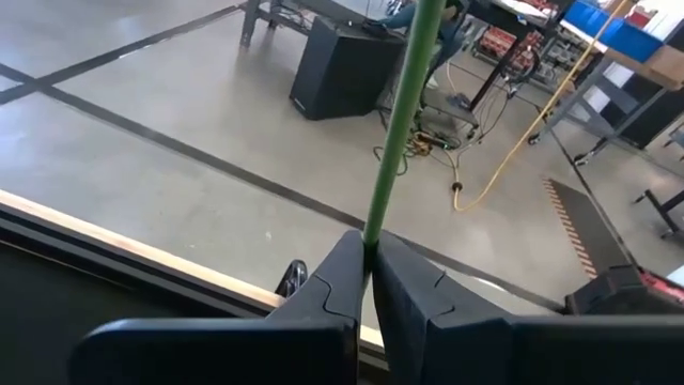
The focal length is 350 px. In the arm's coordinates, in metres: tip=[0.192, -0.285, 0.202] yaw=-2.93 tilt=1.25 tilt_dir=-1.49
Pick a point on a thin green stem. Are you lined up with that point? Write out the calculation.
Thin green stem: at (401, 118)
Where the gripper would land if lowered vertically: (373, 248)
Error right in the picture ~ -0.010 m (as if seen from straight overhead; perspective puts the point's pixel right of the landing spot)
Error up in the picture ~ 0.004 m
Picture right, in the arm's axes = (cos(yaw), sin(yaw)) = (cos(-2.93), sin(-2.93)) = (-0.978, -0.210)
Picture up, in the arm's axes = (-sin(yaw), cos(yaw)) = (0.210, -0.978)
Move = error right * picture right + error up * picture up = -0.010 * (-0.978, -0.210) + 0.004 * (0.210, -0.978) = (0.011, -0.002) m
Goal = tip + move = (0.192, -0.285) + (0.011, -0.002) = (0.203, -0.287) m
Distance to move = sqrt(0.011**2 + (-0.002)**2) = 0.011 m
Lined up (within 0.02 m)? 0.011 < 0.02, so yes
